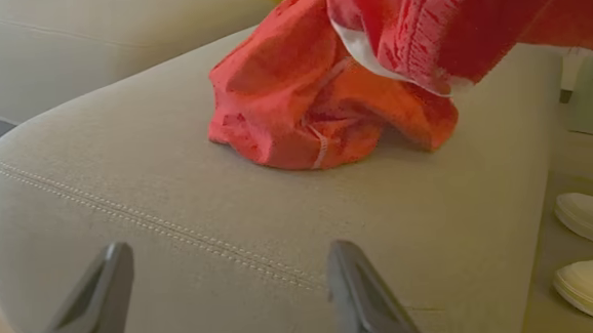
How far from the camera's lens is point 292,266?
375 mm

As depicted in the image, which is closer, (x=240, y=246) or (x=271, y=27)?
(x=240, y=246)

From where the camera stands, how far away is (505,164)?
521 mm

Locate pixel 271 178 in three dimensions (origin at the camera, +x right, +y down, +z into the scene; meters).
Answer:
(-0.023, 0.011, 0.439)

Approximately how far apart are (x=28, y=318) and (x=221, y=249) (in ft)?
0.99

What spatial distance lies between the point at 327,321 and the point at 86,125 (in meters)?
0.33

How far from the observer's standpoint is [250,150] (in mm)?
453

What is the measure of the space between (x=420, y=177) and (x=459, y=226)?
6.1 cm

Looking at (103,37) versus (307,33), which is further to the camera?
(103,37)

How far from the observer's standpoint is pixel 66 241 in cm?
45.2

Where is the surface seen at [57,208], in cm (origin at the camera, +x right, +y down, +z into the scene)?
(-22.6, 3.9, 45.4)

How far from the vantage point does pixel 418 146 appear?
505 mm

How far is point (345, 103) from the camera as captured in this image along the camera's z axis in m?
0.46

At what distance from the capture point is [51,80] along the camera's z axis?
3.196 ft

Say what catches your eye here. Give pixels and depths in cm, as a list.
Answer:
- seat (125, 141): 48.8 cm

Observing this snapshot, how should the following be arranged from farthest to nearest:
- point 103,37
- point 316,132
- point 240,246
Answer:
point 103,37, point 316,132, point 240,246

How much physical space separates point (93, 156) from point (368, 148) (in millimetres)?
262

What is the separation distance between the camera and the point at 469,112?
0.59m
